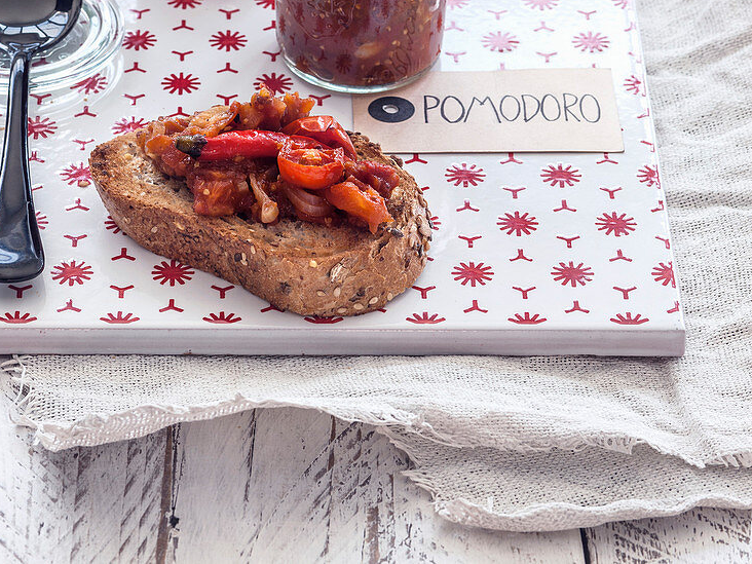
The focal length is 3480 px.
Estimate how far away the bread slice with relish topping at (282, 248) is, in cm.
111.3
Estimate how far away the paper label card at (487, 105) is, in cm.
118.4
